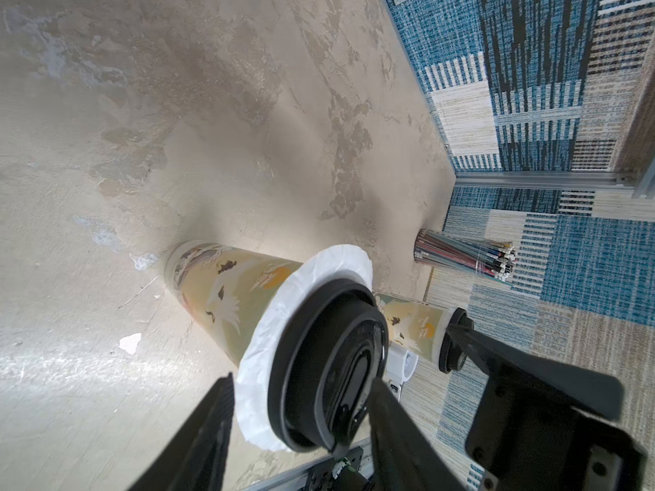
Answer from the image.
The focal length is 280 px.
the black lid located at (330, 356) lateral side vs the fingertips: right
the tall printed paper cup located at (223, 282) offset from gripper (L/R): 5 centimetres left
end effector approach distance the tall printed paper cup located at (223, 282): 8 centimetres
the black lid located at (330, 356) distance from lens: 12 centimetres
